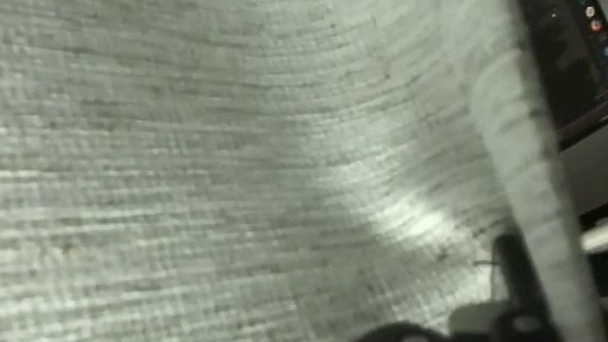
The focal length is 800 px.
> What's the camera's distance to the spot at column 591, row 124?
The camera is 1231 mm from the spot at column 591, row 124.
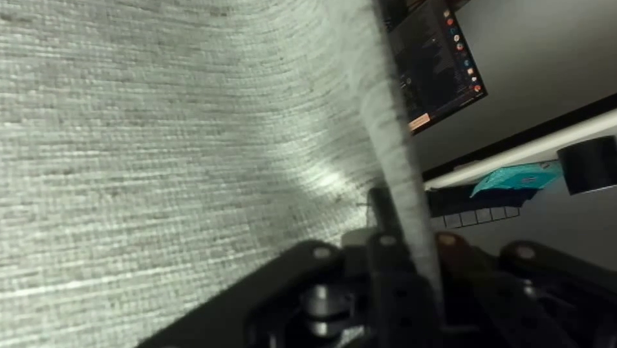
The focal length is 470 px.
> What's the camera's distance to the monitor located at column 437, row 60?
The camera is 1251 mm from the monitor located at column 437, row 60.
